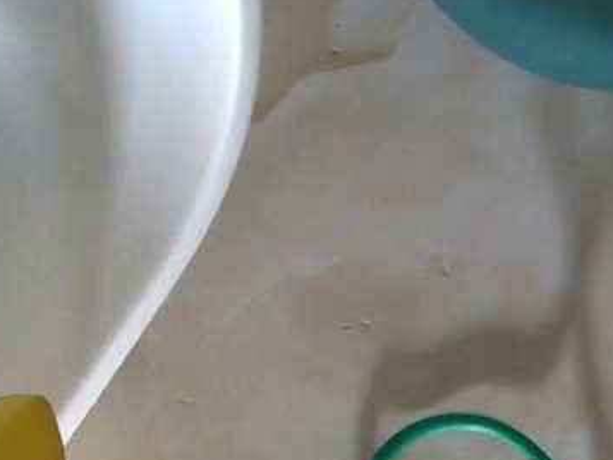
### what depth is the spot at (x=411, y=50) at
121 mm

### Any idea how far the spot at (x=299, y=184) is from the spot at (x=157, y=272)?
29 mm

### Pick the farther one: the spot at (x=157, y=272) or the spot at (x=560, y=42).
The spot at (x=157, y=272)

